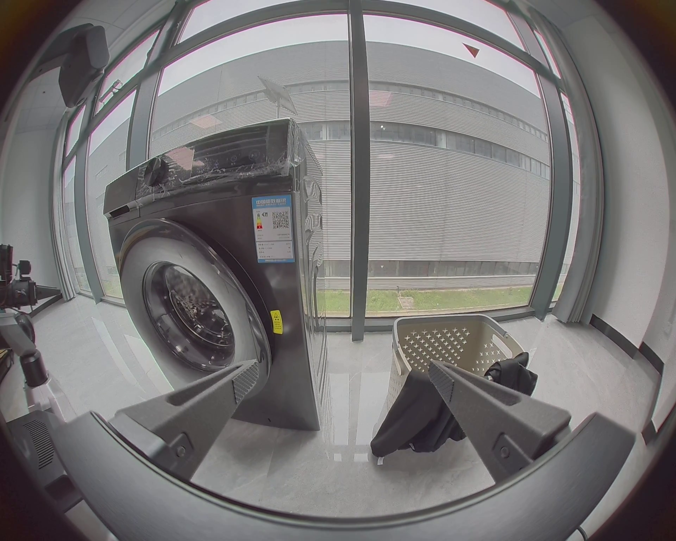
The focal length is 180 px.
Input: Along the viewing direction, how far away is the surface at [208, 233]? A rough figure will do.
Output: 279 millimetres
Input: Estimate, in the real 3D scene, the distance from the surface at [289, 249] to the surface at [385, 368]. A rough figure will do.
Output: 741 millimetres
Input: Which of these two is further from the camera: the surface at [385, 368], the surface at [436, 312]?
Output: the surface at [436, 312]
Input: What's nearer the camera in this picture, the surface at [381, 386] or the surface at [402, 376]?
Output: the surface at [402, 376]
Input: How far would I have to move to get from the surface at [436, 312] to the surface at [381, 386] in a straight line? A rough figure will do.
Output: 629 millimetres
